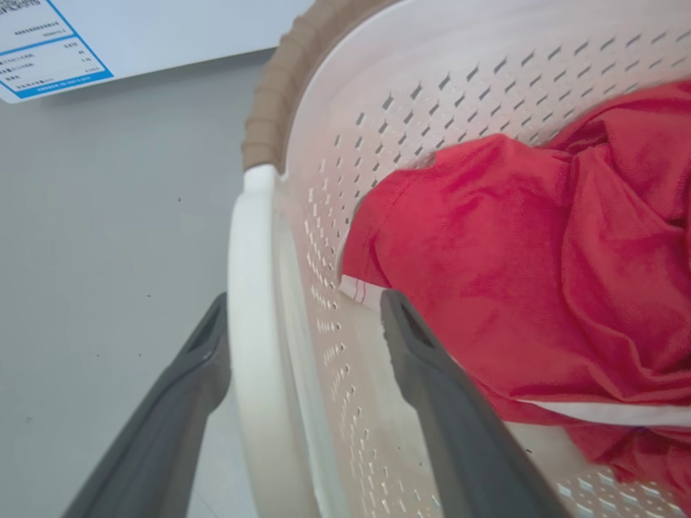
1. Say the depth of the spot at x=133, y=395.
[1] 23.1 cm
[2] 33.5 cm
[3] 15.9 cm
[1] 23.1 cm
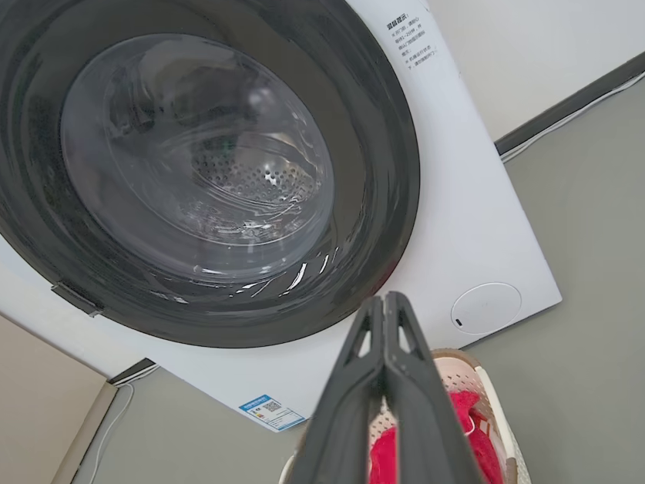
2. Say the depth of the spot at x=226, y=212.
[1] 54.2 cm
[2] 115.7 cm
[1] 54.2 cm
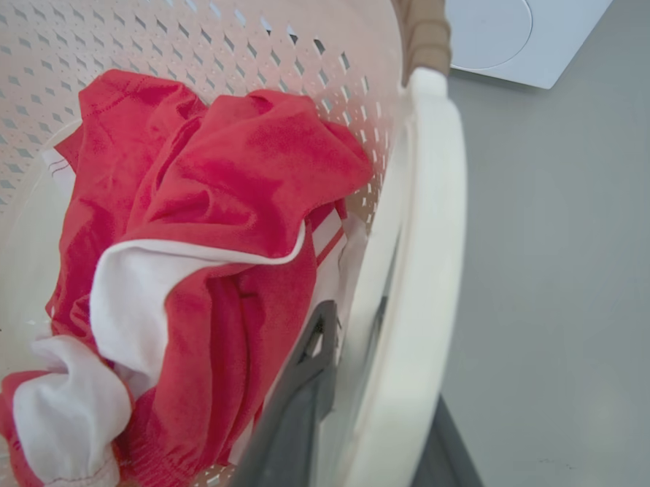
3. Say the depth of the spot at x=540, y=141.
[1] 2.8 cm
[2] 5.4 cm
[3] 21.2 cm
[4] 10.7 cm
[3] 21.2 cm
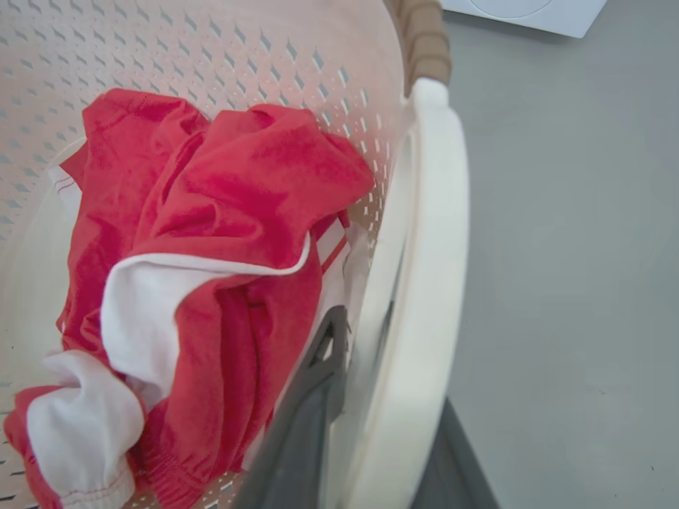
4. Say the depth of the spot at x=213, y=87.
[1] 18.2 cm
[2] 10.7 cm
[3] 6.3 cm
[1] 18.2 cm
